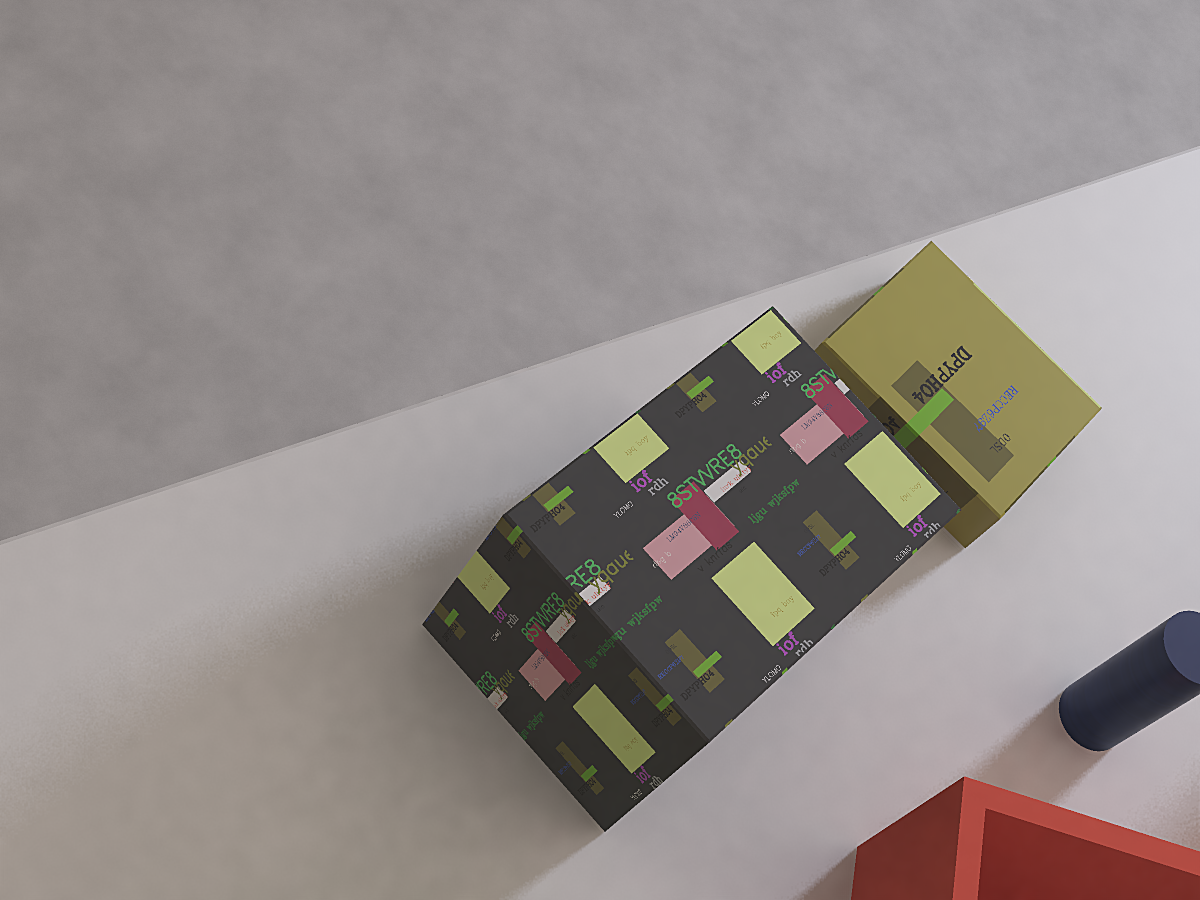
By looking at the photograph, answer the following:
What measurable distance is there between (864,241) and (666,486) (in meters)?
1.223

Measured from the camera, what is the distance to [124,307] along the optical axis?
159.7 centimetres

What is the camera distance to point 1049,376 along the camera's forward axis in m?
0.826

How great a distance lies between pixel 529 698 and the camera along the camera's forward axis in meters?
0.699

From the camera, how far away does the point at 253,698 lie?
0.692 m

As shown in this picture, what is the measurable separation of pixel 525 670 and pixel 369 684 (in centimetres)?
5.3

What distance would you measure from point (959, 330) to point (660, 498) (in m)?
0.198

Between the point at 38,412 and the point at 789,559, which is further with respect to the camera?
the point at 38,412

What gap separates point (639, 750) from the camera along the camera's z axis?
0.669 meters

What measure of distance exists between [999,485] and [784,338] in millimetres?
127

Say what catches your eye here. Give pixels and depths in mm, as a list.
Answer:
- box [958,387]: 809 mm

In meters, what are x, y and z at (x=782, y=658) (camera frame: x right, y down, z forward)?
(0.054, 0.062, 0.661)

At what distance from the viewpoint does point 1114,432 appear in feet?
2.828

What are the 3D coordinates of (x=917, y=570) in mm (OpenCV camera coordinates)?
(114, 43, 801)

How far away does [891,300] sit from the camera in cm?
81.6

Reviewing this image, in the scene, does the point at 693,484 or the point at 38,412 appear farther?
the point at 38,412

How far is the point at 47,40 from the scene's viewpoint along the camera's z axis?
5.493ft

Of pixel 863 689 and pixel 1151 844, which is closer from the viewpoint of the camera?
pixel 1151 844
